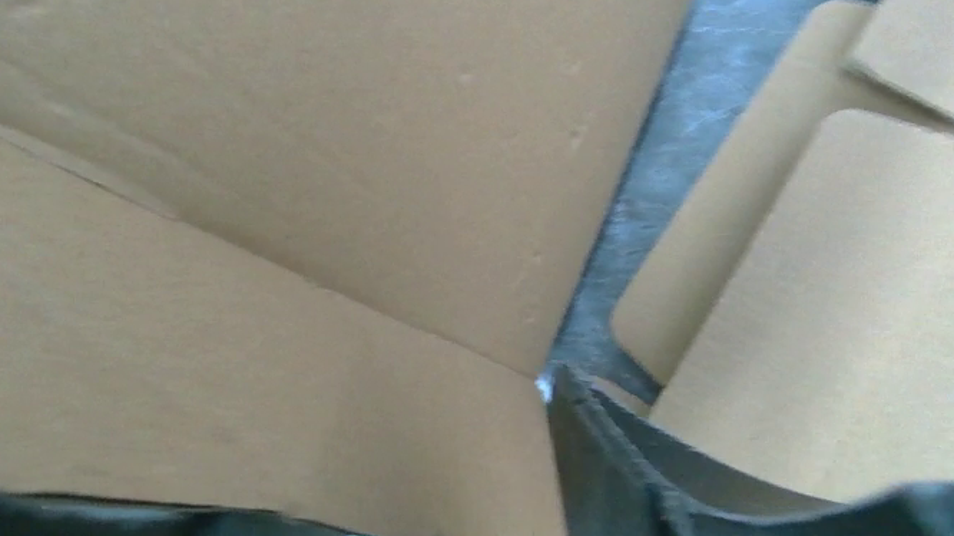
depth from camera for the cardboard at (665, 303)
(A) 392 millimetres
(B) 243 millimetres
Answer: (B)
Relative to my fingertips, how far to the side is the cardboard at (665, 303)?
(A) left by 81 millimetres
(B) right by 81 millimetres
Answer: (B)
